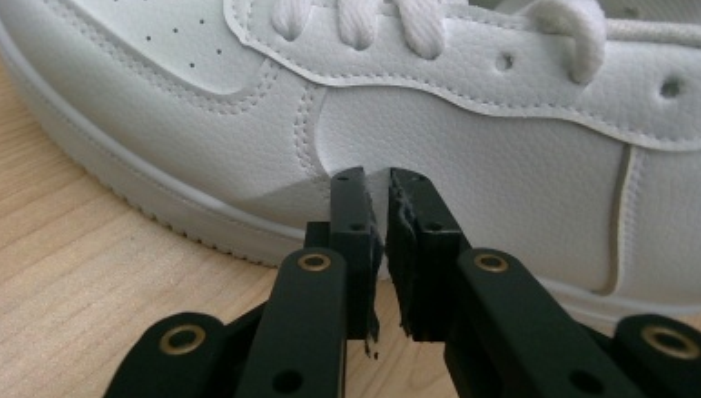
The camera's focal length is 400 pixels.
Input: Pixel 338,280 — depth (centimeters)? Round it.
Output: 7
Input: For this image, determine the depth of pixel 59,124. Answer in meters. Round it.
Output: 0.11
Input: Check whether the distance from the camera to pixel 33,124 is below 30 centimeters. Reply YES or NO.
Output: YES.
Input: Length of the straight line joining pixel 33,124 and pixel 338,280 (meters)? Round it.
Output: 0.13
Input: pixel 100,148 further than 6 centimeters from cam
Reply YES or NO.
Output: YES.
